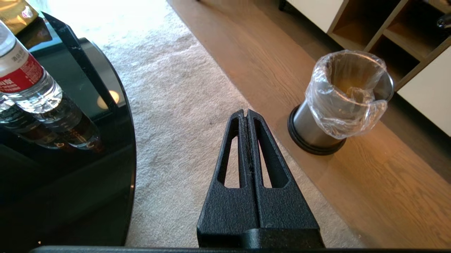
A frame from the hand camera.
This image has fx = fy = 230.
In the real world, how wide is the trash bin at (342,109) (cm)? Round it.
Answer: 19cm
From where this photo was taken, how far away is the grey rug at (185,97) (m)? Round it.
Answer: 0.93m
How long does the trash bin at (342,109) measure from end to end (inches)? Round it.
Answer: 14in
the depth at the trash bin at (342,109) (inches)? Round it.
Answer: 24in
